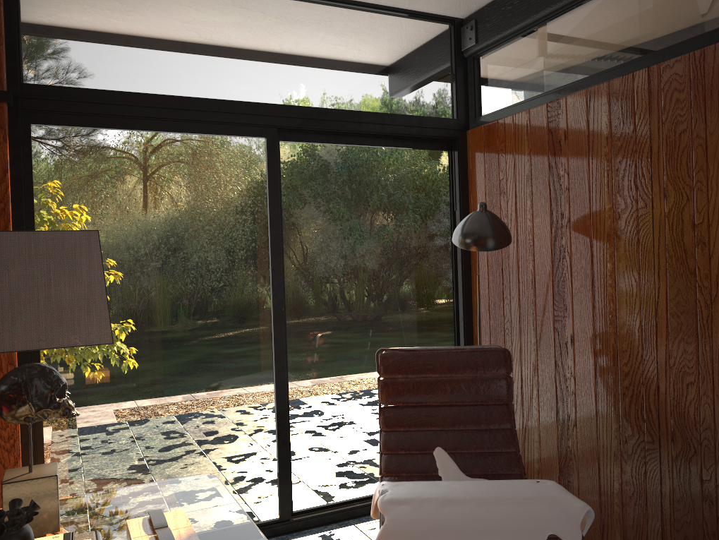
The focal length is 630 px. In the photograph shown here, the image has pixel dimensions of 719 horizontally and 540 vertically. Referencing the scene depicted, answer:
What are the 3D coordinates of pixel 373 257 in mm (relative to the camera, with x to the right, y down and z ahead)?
(73, -66, 3231)

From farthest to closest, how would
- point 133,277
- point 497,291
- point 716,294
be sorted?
point 497,291 > point 133,277 > point 716,294

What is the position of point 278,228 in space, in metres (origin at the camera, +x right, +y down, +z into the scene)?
(-0.38, -0.20, 2.96)

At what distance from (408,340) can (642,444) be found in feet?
4.11

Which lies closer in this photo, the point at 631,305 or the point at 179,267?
the point at 631,305

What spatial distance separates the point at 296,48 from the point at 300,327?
1.35 meters

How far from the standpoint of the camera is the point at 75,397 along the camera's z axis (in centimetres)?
258

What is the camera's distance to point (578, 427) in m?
2.75

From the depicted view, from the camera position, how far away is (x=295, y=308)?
3044 mm

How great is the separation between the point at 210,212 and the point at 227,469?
1167 millimetres

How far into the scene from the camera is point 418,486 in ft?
6.53

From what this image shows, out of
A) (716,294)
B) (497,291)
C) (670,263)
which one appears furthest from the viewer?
(497,291)

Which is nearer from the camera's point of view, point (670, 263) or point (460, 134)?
point (670, 263)

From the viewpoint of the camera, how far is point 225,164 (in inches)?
112

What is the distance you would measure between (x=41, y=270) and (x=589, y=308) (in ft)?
6.93

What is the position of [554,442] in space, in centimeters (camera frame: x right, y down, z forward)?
(90, 80, 289)

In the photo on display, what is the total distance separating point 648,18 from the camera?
240cm

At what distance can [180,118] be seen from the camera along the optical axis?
2751 millimetres

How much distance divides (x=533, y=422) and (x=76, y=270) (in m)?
2.27

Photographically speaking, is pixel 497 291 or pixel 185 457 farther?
pixel 497 291

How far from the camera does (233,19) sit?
287 cm

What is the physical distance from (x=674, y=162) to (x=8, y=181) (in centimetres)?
250

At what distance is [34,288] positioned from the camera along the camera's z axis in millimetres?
1437
